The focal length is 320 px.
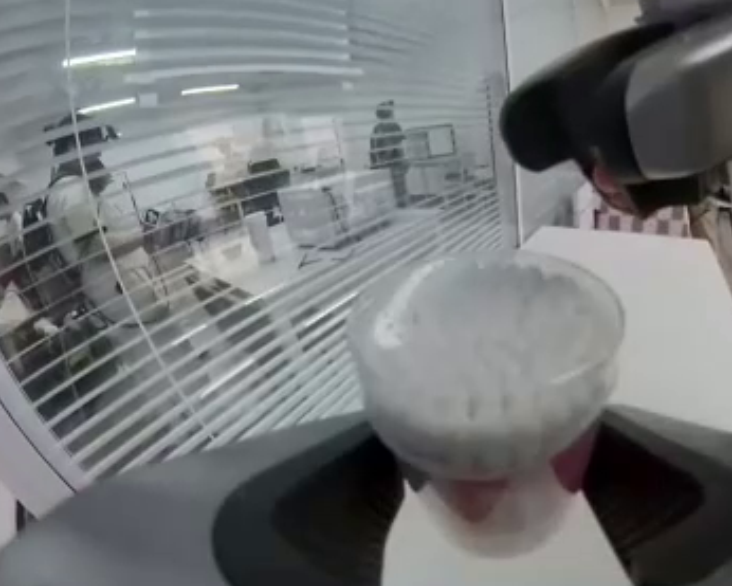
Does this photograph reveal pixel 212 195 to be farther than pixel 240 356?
No

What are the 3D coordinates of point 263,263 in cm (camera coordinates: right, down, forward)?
(-13.2, -3.6, 42.7)

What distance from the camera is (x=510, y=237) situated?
2.930ft

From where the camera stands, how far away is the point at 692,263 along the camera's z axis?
1.820ft

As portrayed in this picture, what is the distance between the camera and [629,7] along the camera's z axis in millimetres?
2022

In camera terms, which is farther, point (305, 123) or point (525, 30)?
point (525, 30)

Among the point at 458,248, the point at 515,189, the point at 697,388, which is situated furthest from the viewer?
the point at 515,189

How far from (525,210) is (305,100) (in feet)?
2.616

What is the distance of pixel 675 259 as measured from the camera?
59.8 cm

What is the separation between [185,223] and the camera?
354 millimetres

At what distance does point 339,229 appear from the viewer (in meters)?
0.492

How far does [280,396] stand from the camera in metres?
0.471

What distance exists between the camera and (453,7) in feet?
1.713

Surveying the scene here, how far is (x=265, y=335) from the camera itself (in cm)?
44.4

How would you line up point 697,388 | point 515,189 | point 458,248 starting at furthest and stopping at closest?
point 515,189, point 458,248, point 697,388

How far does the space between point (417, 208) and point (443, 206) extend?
8.2 cm

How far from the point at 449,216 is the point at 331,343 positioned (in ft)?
1.208

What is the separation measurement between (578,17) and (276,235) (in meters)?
2.181

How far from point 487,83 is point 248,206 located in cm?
65.5

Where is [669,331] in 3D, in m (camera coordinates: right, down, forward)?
(0.539, 0.089, 0.410)

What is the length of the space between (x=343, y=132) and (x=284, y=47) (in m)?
0.145

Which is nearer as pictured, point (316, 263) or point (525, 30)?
point (316, 263)

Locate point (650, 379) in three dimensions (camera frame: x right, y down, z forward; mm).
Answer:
(416, 151, 354)
